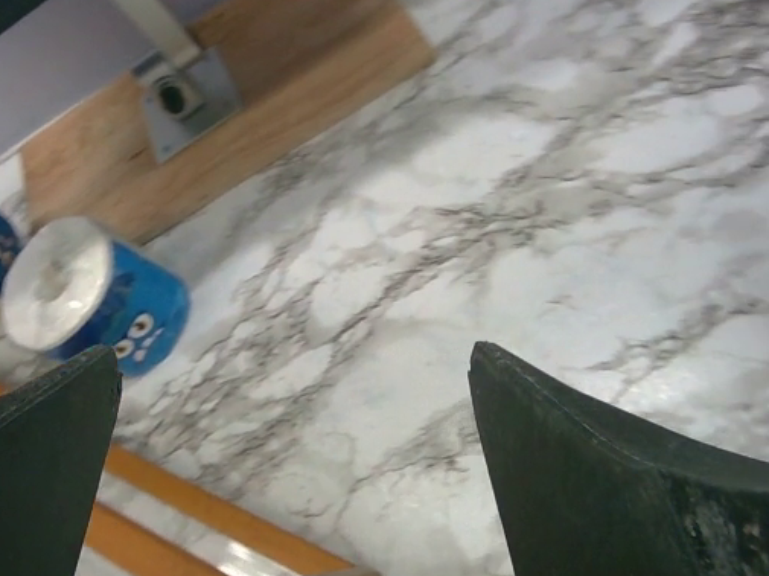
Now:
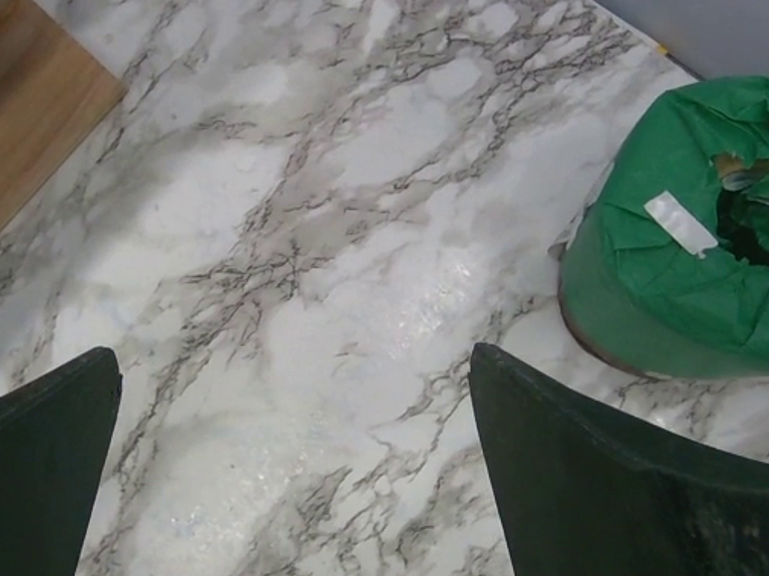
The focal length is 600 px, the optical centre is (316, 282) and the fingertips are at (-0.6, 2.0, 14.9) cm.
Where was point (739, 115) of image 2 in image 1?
out of view
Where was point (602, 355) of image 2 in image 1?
out of view
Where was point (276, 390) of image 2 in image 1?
[486, 315]
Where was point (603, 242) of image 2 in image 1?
out of view
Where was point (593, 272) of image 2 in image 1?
out of view
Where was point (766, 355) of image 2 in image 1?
out of view
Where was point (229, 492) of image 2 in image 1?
[419, 384]
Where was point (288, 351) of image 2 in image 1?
[507, 287]
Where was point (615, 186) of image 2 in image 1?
out of view
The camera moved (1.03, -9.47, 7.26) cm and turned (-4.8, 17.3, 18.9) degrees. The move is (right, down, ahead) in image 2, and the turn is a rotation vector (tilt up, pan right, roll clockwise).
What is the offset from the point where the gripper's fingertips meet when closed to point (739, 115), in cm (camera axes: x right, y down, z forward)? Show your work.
Same point in image 1: out of view, so can't triangulate
Depth by eye ≈ 21.3 cm
Right of the camera ≈ 15.3 cm
Down from the camera ≈ -6.0 cm
From the fingertips = (right, down, depth) − fingertips = (15.3, -6.0, 21.3) − (-0.6, 2.0, 14.9) = (15.9, -8.0, 6.4) cm
Between the fingers? no
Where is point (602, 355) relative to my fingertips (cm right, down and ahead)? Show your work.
Same point in image 1: out of view, so can't triangulate
Depth by eye ≈ 30.7 cm
Right of the camera ≈ 14.8 cm
Down from the camera ≈ 3.8 cm
From the fingertips = (right, down, depth) − fingertips = (14.8, 3.8, 30.7) − (-0.6, 2.0, 14.9) = (15.4, 1.8, 15.8) cm
Between the fingers? no
